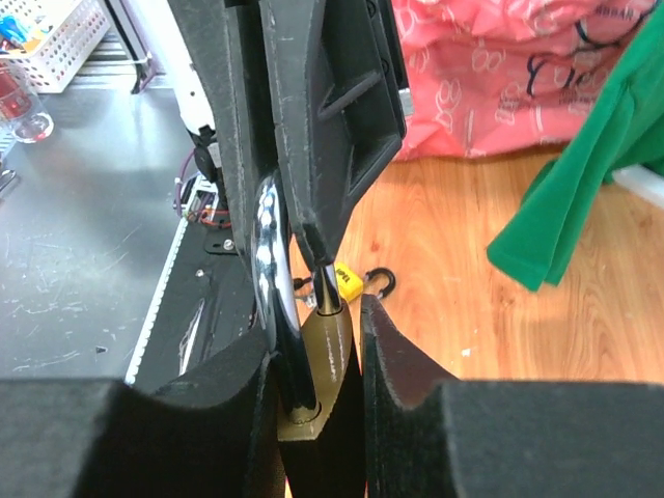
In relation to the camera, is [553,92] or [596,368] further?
[553,92]

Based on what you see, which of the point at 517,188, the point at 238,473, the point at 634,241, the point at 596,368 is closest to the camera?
the point at 238,473

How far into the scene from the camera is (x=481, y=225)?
22.63 inches

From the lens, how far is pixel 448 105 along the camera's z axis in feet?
1.779

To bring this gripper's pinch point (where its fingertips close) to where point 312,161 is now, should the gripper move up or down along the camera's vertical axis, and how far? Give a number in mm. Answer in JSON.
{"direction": "up", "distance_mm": 38}

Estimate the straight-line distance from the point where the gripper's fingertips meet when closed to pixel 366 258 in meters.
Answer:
0.417

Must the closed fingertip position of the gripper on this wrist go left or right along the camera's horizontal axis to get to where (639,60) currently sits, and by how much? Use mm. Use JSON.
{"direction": "right", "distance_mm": 179}

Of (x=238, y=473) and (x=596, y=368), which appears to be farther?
(x=596, y=368)

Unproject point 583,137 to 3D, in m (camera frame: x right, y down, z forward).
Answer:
(0.166, -0.074, 0.286)

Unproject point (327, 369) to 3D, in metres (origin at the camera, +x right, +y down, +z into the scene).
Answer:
(-0.001, 0.028, 0.104)

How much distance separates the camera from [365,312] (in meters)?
0.124

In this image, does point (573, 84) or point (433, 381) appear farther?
point (573, 84)

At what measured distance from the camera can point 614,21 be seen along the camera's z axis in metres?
0.445

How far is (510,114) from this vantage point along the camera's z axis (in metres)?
0.586

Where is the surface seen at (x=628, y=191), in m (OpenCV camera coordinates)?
(0.399, -0.077, 0.580)

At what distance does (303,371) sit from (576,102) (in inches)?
24.69

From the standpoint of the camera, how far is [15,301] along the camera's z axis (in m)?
0.576

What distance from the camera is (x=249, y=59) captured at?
0.113 meters

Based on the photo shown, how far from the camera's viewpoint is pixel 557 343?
1.564 feet

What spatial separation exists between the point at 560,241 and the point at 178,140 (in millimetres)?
584

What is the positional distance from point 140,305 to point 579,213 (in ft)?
1.597

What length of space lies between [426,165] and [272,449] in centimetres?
59.0

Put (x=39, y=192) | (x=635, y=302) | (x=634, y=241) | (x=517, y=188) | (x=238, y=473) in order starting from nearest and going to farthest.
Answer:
(x=238, y=473), (x=635, y=302), (x=634, y=241), (x=517, y=188), (x=39, y=192)

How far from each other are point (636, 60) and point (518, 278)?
18.9 cm

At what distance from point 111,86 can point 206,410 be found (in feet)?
2.990

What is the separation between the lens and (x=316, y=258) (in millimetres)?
93

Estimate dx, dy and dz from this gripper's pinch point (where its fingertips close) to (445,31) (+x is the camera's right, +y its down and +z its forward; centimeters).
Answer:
(11.5, -23.8, 29.5)
